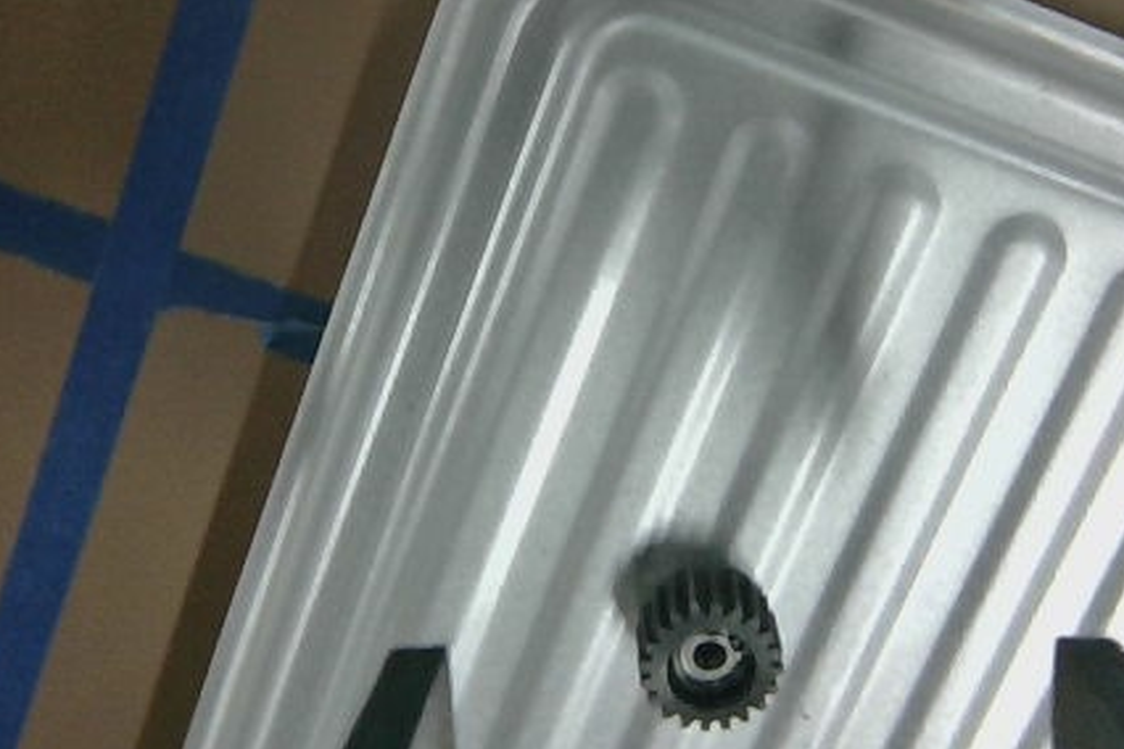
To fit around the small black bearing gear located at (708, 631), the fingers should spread 2.0 centimeters.
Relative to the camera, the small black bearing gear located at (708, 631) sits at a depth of 17.9 centimeters.
